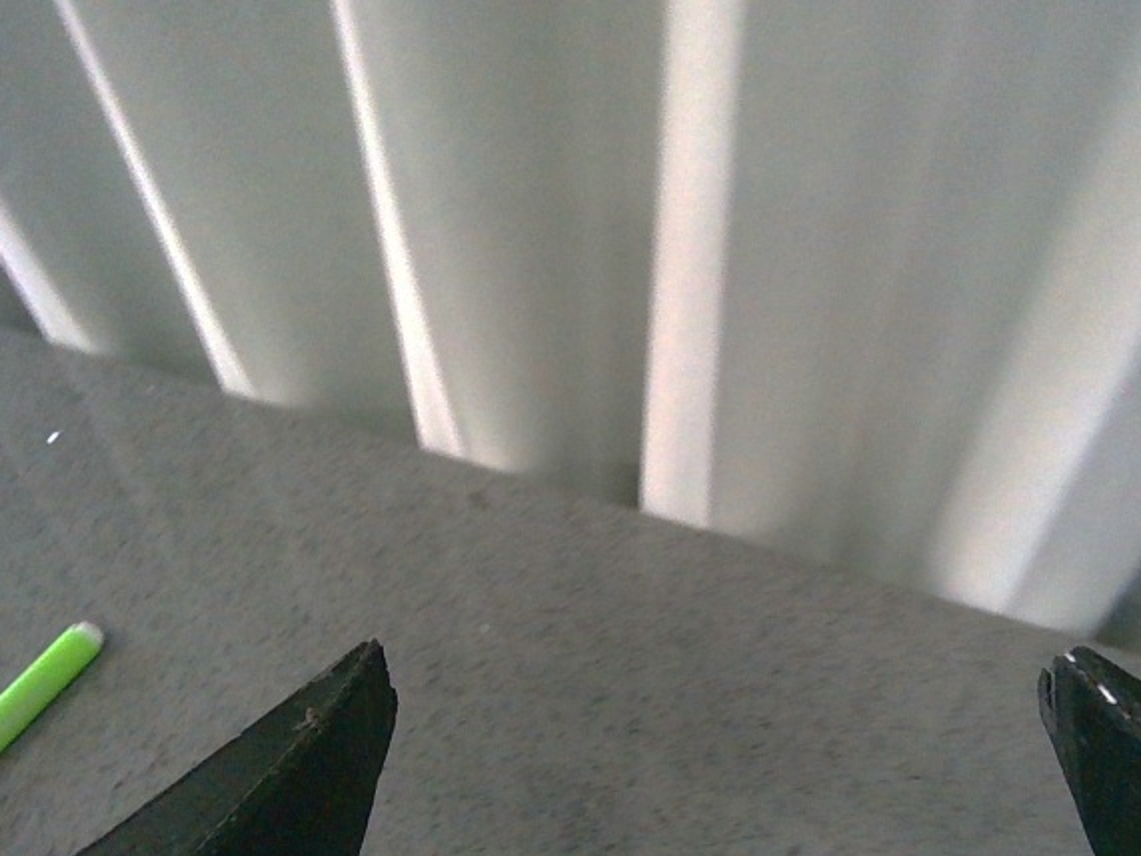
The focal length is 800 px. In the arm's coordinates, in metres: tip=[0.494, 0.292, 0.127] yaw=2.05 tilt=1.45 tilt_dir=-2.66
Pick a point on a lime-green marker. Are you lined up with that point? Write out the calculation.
Lime-green marker: pixel (72, 651)
Where the gripper would land, going straight down: below the image
Gap right in the image ≈ -0.282 m
Gap up in the image ≈ 0.186 m
Image right, in the arm's axes = (cos(yaw), sin(yaw)) = (cos(2.05), sin(2.05)) = (-0.461, 0.887)
Image up, in the arm's axes = (-sin(yaw), cos(yaw)) = (-0.887, -0.461)
Move = gap right × image right + gap up × image up = -0.282 × (-0.461, 0.887) + 0.186 × (-0.887, -0.461) = (-0.035, -0.336) m
Goal = tip + move = (0.494, 0.292) + (-0.035, -0.336) = (0.459, -0.044) m
Distance to move = √((-0.035)² + (-0.336)²) = 0.338 m
Lined up (within 0.02 m)? 0.338 ≥ 0.02, so no
